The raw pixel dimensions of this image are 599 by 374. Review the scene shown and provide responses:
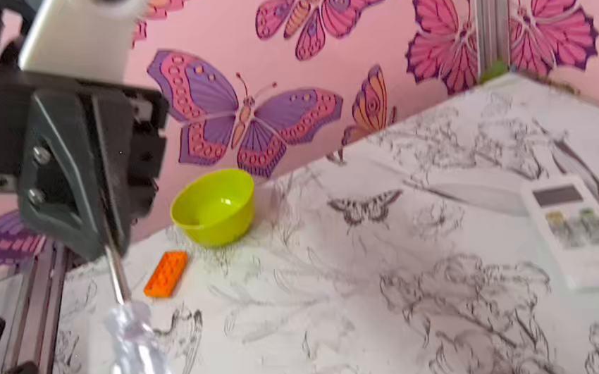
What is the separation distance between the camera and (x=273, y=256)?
55.8 cm

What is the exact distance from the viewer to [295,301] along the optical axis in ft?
1.628

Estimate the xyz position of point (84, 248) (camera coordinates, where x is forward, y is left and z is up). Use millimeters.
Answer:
(184, 87, -23)

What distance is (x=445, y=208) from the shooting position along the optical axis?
1.805 ft

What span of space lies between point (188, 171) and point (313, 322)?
1.095 feet

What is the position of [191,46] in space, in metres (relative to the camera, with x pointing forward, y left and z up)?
(0.631, 0.150, 0.178)

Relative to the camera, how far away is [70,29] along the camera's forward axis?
209mm

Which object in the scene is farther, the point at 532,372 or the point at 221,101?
the point at 221,101

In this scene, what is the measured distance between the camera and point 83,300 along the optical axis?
0.582 metres

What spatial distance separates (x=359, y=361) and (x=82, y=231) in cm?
30.4

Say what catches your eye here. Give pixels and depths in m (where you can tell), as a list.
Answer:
- orange brick [165,273]: 0.564 m
- green bowl [213,206]

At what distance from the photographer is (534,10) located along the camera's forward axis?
70.6cm

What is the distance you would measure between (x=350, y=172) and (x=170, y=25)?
30.1cm

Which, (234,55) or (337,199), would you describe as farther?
(234,55)

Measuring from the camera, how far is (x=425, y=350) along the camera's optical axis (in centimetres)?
42.0

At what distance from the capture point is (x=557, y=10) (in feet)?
2.195

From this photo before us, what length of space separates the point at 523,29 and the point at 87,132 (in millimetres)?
705

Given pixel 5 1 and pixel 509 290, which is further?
pixel 509 290
